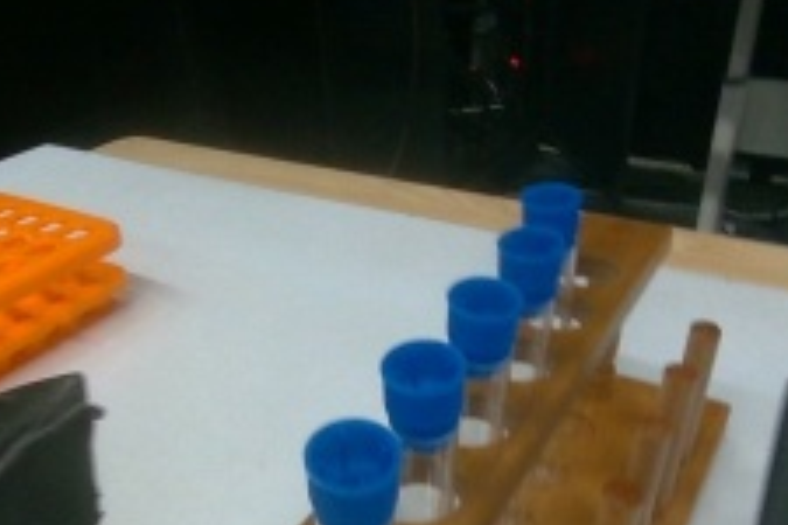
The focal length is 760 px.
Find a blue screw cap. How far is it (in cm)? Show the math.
Position in the image: (418, 362)
Edges: (423, 341), (423, 446)
Apparent size = 446 - 341 = 105 px
Real size ≈ 2.1 cm
Distance from the camera = focal length × real size / apparent size = 760 × 2.1 / 105 = 15.2 cm
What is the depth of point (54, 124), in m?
1.445
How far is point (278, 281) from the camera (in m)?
0.449
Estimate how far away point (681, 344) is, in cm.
36.5
